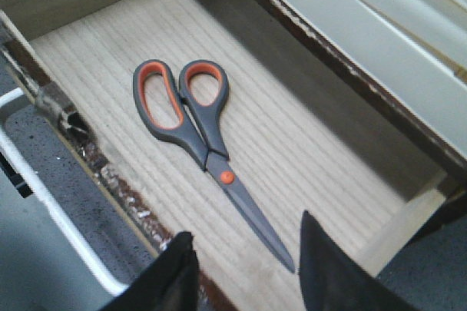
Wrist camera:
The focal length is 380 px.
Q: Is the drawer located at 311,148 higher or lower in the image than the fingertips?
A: higher
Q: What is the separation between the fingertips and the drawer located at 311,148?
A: 0.197 m
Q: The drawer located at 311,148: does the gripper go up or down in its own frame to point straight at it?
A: down
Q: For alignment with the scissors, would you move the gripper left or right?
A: left
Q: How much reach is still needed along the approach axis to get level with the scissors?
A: 0.168 m
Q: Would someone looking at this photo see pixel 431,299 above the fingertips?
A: no
